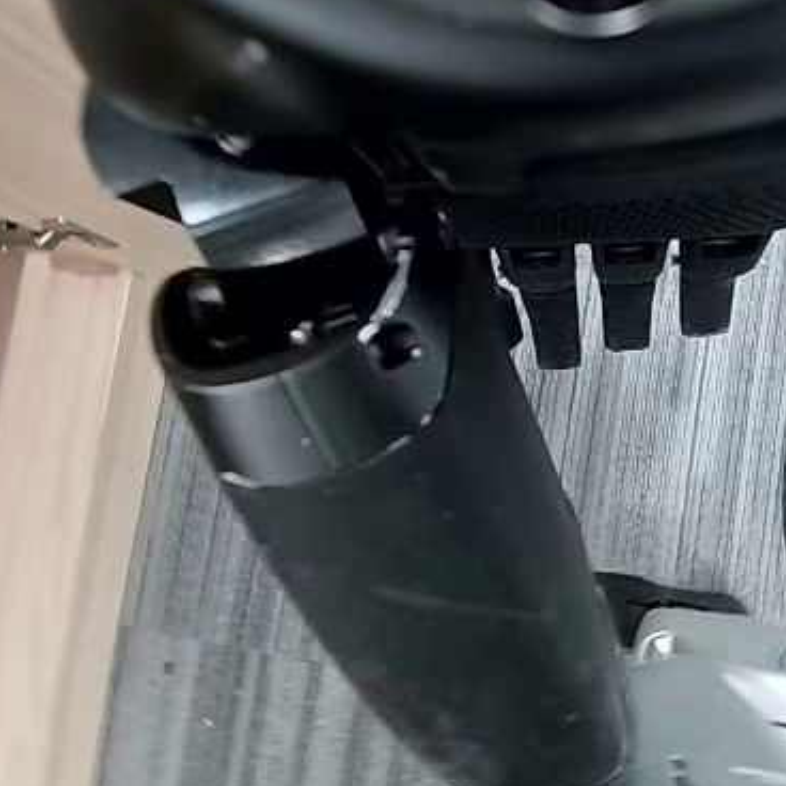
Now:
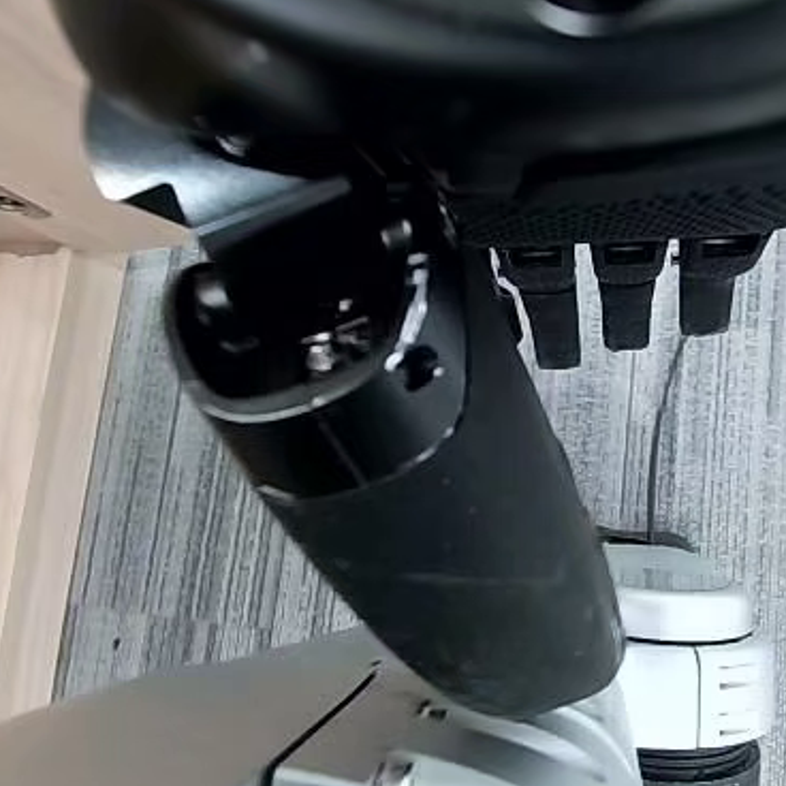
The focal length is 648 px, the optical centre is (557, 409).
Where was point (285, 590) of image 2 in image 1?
hidden
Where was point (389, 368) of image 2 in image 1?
moved
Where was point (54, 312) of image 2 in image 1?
[115, 338]
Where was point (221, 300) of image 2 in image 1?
on the gripper
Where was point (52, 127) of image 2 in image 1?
hidden
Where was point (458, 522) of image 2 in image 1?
on the gripper
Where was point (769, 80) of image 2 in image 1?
on the gripper
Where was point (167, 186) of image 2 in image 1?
on the gripper
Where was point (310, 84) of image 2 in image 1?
on the gripper
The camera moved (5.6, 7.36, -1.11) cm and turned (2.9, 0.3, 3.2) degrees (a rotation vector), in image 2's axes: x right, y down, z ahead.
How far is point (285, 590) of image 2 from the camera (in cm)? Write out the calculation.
Same point in image 1: hidden, so can't triangulate
Depth ≈ 60.6 cm
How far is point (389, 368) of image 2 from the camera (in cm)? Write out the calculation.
Same point in image 1: it moved, so can't triangulate
Depth ≈ 5.8 cm
